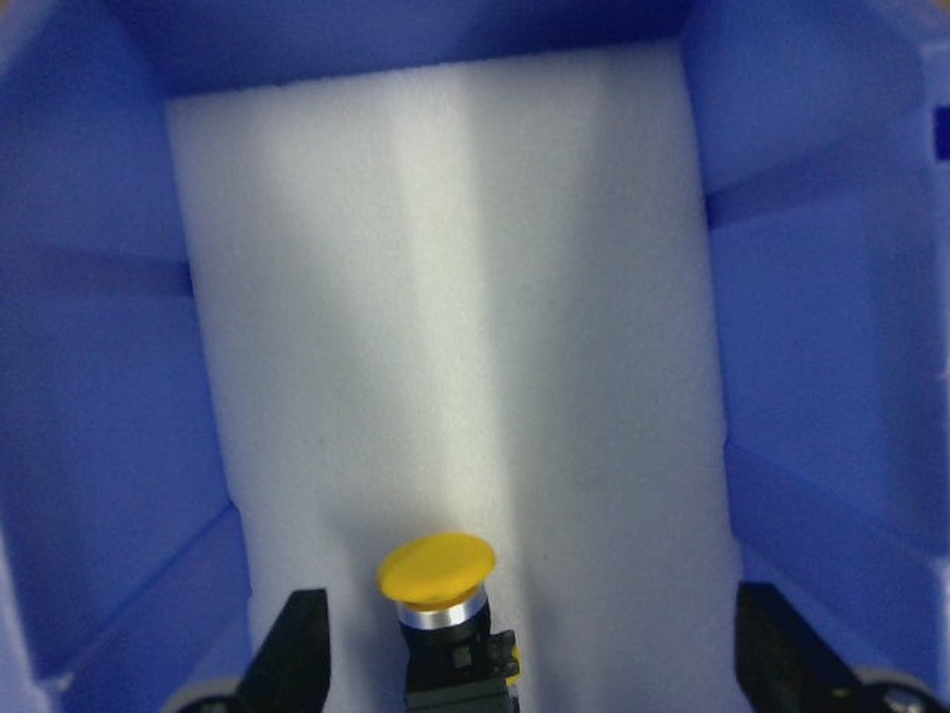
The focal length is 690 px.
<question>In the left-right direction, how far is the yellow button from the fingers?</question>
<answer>2.5cm left</answer>
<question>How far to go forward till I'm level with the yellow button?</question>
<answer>5.4cm</answer>
